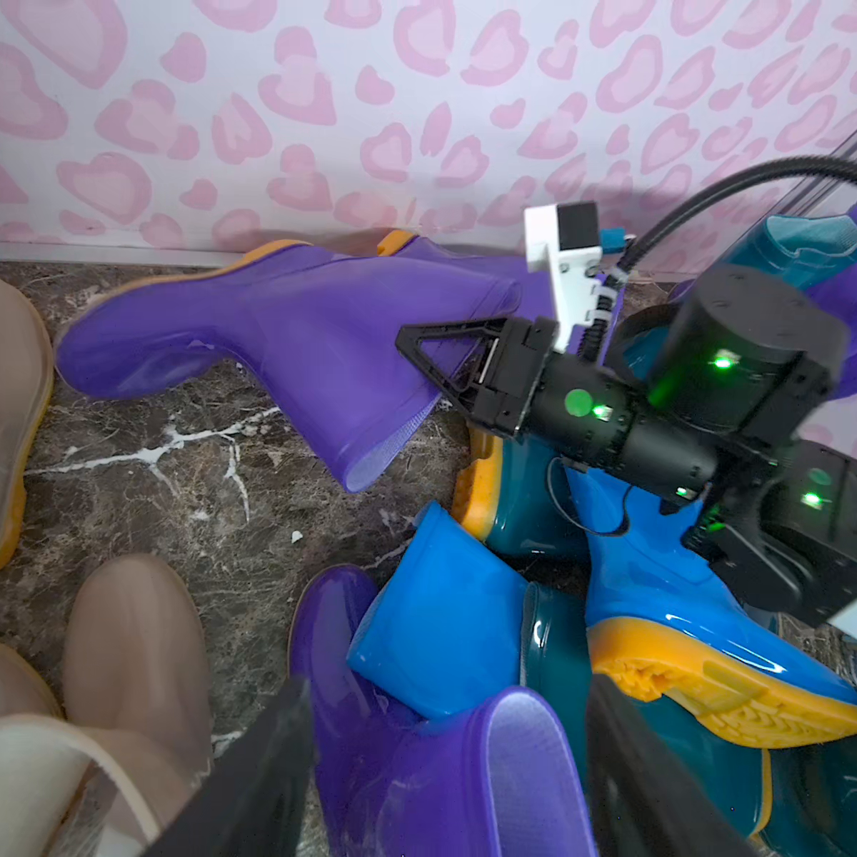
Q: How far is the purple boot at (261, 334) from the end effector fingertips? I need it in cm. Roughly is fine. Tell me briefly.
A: From the end effector fingertips to the purple boot at (261, 334) it is 32cm.
